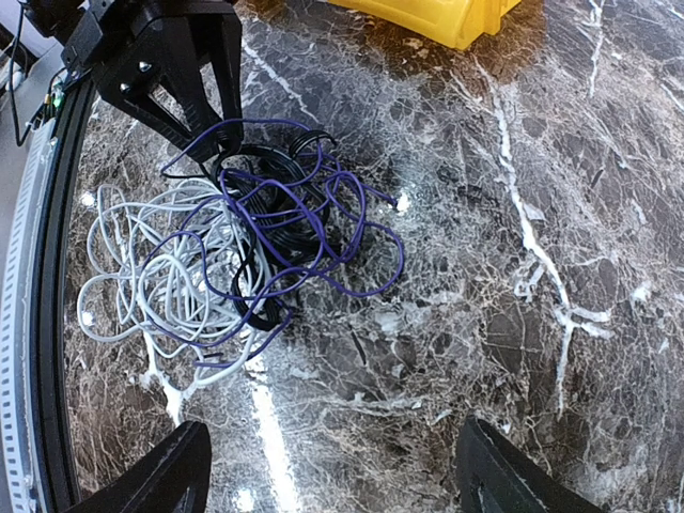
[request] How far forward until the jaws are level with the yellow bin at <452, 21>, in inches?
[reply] 6.4 in
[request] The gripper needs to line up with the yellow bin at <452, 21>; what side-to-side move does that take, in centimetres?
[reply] right: 7.2 cm
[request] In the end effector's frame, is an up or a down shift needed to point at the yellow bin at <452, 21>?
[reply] up
